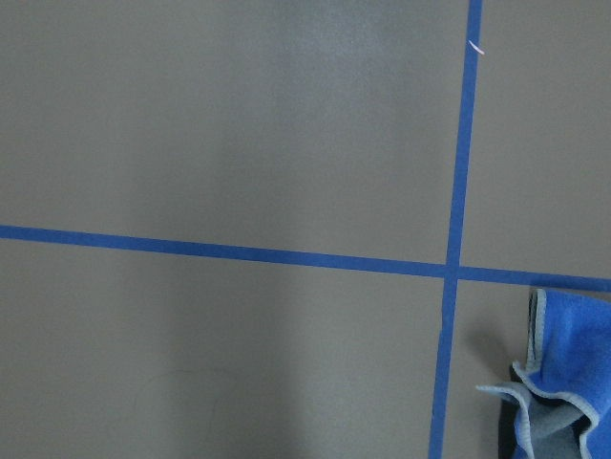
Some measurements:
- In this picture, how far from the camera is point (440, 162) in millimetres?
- 332 mm
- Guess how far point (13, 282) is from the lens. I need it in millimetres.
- 338 mm
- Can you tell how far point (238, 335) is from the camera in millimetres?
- 333 mm
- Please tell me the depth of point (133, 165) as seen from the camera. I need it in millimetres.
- 337 mm
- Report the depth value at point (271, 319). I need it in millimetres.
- 333 mm
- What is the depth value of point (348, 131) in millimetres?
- 333 mm
